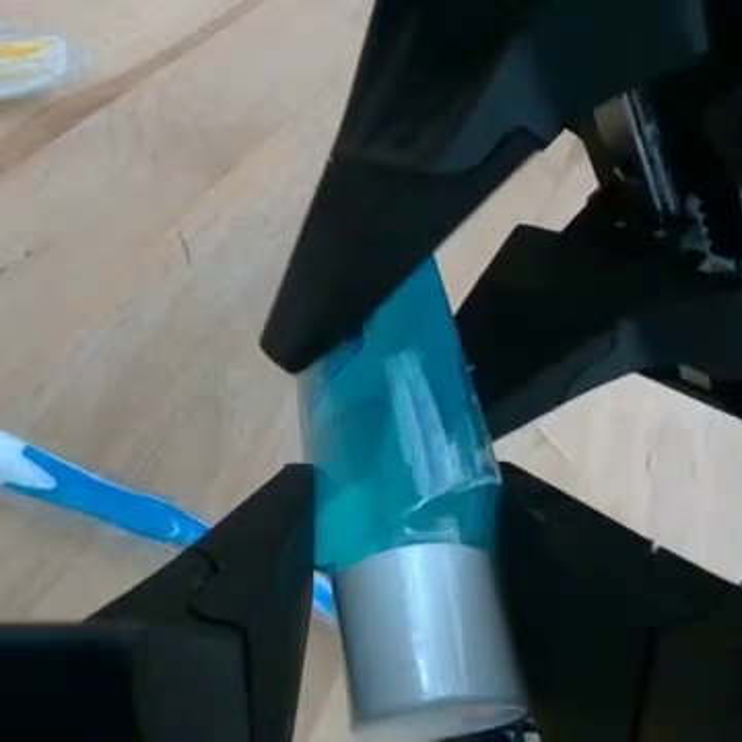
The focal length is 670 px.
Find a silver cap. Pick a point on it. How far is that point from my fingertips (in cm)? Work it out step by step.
Where the fingertips would meet: at (397, 486), depth: about 10.9 cm
Silver cap: at (427, 656), depth: about 8.4 cm
Ahead = object depth - fingertip depth = 8.4 - 10.9 = -2.5 cm
Right of the fingertips: about 0.1 cm
Down from the fingertips: about 1.7 cm
Distance = sqrt(ahead^2 + right^2 + down^2) = sqrt((-2.5)^2 + 0.1^2 + 1.7^2) = 3.0 cm
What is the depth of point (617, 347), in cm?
13.4
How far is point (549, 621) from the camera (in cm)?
7.9
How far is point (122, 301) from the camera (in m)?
0.220
